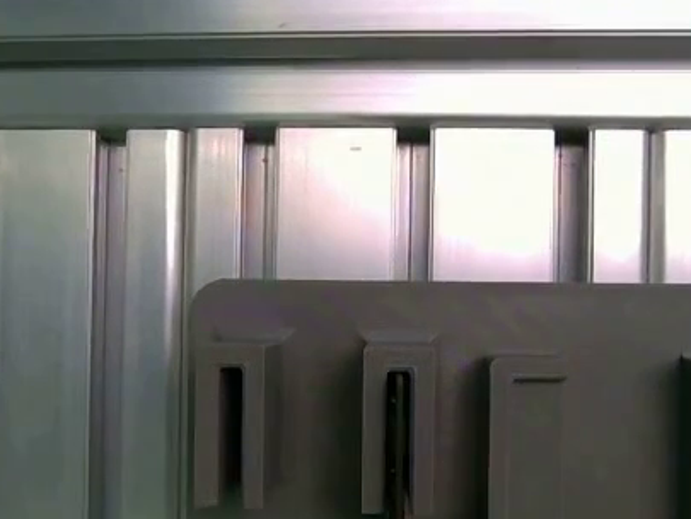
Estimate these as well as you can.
In three-dimensional space, how far apart are the spot at (82, 434) and the spot at (384, 41)? Use a full sentence. The spot at (384, 41) lies at a distance from the spot at (82, 434) of about 12.7cm.
Quick one: depth of the spot at (231, 217)? Use a full sentence. Looking through the camera, the spot at (231, 217) is about 17.4cm away.
How far would I have to move to get from the spot at (244, 239) to the spot at (231, 217) in a straight line? Use a full sentence. Measured point to point, the spot at (244, 239) and the spot at (231, 217) are 0.7cm apart.
For the log: distance between the spot at (481, 93) and the spot at (662, 330)? Use a full sentence. The spot at (481, 93) and the spot at (662, 330) are 7.3cm apart.
The spot at (662, 330) is how far from the camera? Use a full sentence. Relative to the camera, the spot at (662, 330) sits at a depth of 16.2cm.
